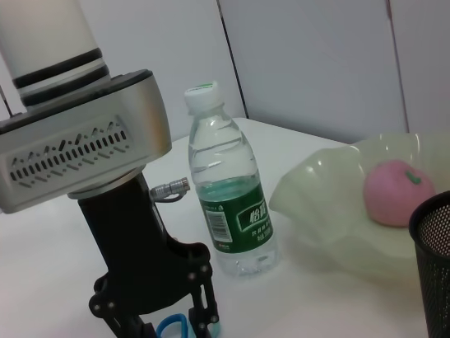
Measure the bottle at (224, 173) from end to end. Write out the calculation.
Physical size ~ 17.8 cm
Edge pixels: (200, 86), (253, 273)
Apparent size = sqrt((253 - 200)**2 + (273 - 86)**2) = 194 px
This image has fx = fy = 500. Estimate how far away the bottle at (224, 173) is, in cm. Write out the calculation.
Depth = focal length * physical size / apparent size = 500 * 17.8 / 194 = 45.9 cm
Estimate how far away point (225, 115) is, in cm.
44.1
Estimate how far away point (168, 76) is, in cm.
89.6
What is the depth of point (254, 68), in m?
0.880
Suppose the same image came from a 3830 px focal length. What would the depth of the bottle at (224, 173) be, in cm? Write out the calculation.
Depth = focal length * physical size / apparent size = 3830 * 17.8 / 194 = 351.4 cm
